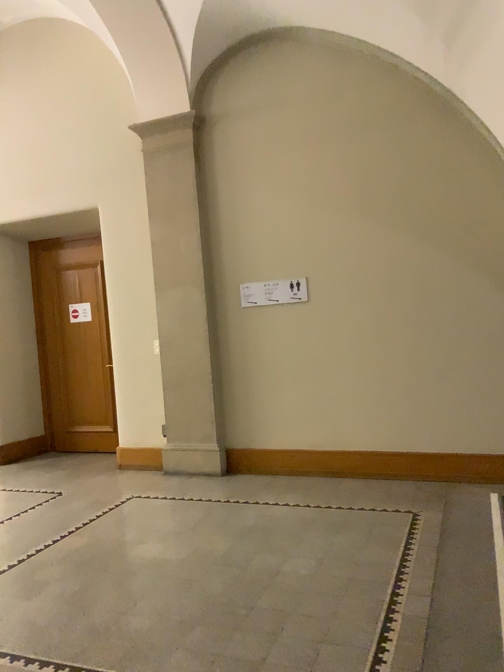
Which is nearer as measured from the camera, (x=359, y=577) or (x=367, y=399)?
(x=359, y=577)

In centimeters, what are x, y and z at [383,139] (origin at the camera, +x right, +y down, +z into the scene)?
(108, -155, 455)

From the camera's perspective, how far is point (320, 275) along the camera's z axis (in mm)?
4805

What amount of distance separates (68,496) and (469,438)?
3327 mm

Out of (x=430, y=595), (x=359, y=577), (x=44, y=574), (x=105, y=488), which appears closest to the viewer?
(x=430, y=595)

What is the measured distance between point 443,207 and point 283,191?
1.35 metres

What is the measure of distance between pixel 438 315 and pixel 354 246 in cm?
89

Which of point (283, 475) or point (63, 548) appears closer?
point (63, 548)

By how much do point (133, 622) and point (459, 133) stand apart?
3.99 meters

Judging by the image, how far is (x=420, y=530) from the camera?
346 cm

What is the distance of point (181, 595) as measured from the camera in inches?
113

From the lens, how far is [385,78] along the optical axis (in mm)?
4504

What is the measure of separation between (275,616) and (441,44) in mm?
3410

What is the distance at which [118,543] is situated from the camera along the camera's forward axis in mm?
3600

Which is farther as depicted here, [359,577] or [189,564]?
[189,564]

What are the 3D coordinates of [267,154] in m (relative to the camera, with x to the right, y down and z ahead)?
(0.15, -1.54, 4.93)

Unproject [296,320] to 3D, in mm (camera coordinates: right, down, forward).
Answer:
(403, -74, 4906)

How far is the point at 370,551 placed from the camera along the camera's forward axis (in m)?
3.23

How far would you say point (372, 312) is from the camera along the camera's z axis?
465 centimetres

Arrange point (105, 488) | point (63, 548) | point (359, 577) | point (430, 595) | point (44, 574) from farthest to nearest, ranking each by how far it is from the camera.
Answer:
1. point (105, 488)
2. point (63, 548)
3. point (44, 574)
4. point (359, 577)
5. point (430, 595)

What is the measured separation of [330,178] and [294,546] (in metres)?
2.95

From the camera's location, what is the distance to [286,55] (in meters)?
4.80

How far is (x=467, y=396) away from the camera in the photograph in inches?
173
